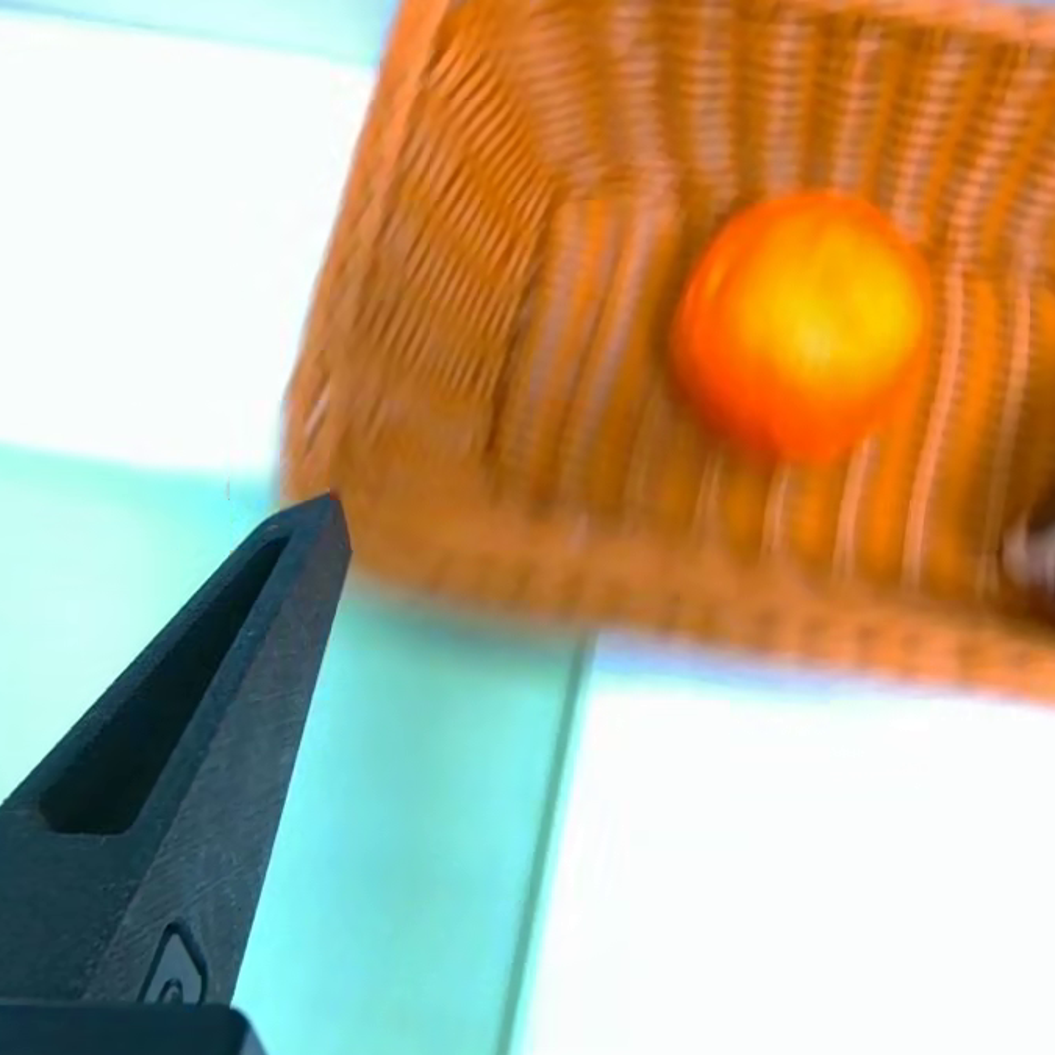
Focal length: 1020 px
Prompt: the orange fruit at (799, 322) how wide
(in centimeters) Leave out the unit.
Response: 7.8

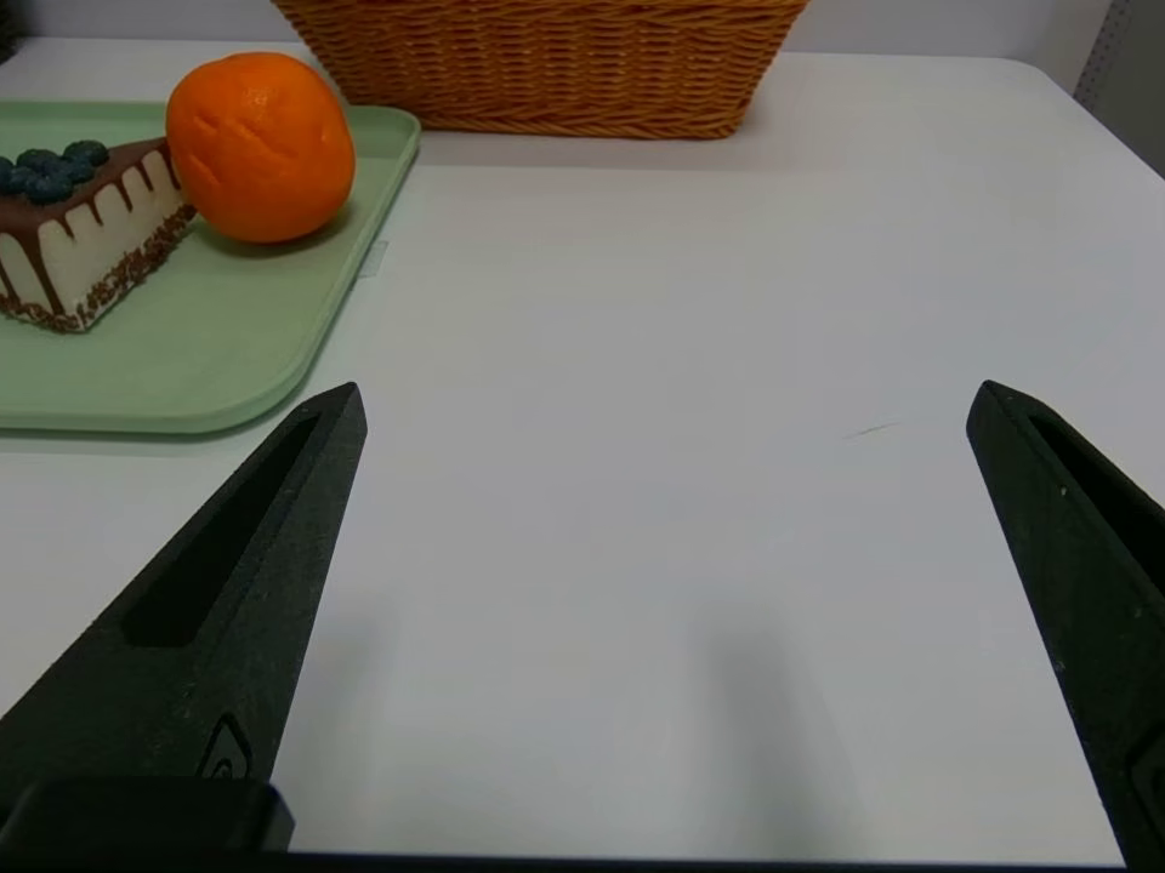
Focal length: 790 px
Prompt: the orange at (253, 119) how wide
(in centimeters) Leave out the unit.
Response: 6.9

